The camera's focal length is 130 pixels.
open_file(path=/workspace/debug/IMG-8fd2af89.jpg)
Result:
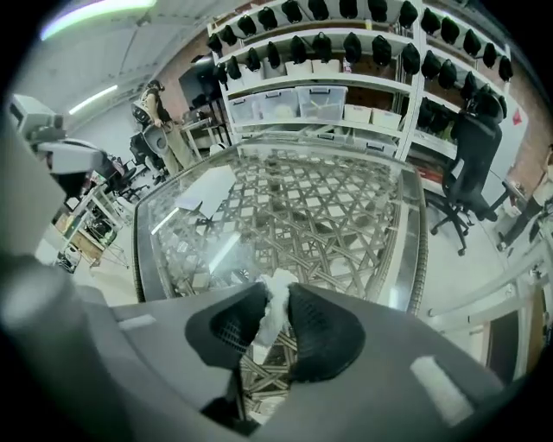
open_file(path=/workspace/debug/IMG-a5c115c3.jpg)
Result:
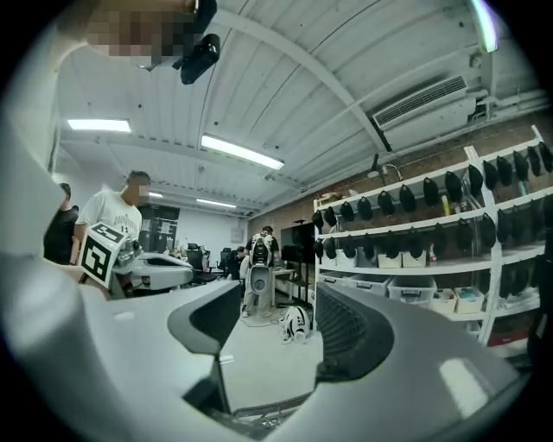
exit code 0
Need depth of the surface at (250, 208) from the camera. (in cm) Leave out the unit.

463.8

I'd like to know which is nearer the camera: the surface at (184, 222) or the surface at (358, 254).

surface at (358, 254)

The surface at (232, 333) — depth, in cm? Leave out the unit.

140.1

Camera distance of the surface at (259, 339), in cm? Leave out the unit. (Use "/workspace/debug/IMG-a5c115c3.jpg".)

135.6

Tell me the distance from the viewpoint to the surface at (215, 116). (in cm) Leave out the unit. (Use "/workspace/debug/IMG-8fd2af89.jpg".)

179.6

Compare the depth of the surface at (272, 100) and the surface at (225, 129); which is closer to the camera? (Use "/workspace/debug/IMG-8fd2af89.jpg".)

surface at (272, 100)

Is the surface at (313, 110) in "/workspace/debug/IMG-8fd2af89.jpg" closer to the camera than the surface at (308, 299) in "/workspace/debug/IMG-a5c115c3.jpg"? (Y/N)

Y

